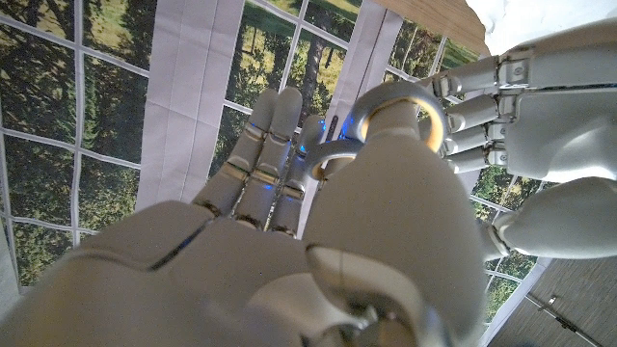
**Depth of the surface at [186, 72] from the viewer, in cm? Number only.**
46.2

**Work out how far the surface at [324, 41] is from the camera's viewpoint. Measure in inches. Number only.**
18.8

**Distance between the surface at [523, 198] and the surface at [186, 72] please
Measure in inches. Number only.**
39.2

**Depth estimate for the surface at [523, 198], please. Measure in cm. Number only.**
67.8

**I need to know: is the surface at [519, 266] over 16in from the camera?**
Yep.

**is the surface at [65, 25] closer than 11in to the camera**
Nope.

